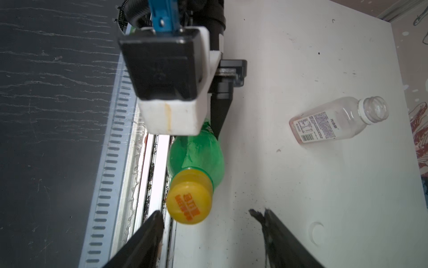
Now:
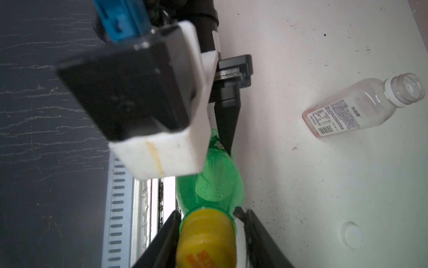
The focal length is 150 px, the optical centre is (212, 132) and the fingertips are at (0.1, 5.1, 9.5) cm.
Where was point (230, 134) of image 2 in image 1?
[220, 121]
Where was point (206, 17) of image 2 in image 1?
[216, 22]
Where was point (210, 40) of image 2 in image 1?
[216, 41]
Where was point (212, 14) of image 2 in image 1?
[221, 20]
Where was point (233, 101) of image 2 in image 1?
[226, 95]
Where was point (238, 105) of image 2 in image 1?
[230, 99]
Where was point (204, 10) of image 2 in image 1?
[215, 15]
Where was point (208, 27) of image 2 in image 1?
[216, 30]
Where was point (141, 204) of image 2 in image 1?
[131, 179]
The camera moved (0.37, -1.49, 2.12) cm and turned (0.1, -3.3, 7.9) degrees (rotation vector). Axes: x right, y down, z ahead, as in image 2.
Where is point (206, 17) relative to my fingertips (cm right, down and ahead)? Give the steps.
Same point in image 1: (216, 22)
Lens distortion: small
Without the rotation = (216, 22) rotated by (-0.1, 3.3, -7.9) degrees = (209, 22)
Parallax in y = 22 - 17 = 5 px, too small to triangulate
Depth by eye ~ 11.9 cm
Right of the camera ~ -0.5 cm
Down from the camera ~ -8.4 cm
Offset = (right, down, depth) - fingertips = (-0.5, -8.4, 11.9) - (0.1, 5.1, 9.5) = (-0.6, -13.5, 2.4) cm
Between the fingers? no
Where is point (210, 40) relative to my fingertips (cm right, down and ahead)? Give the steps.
Same point in image 1: (216, 41)
Lens distortion: small
Without the rotation = (216, 41) rotated by (-0.1, 3.3, -7.9) degrees = (212, 41)
Parallax in x = 212 - 210 = 2 px, too small to triangulate
Depth by eye ~ 12.1 cm
Right of the camera ~ -0.2 cm
Down from the camera ~ -6.9 cm
Offset = (right, down, depth) - fingertips = (-0.2, -6.9, 12.1) - (0.1, 5.1, 9.5) = (-0.3, -12.0, 2.6) cm
Between the fingers? no
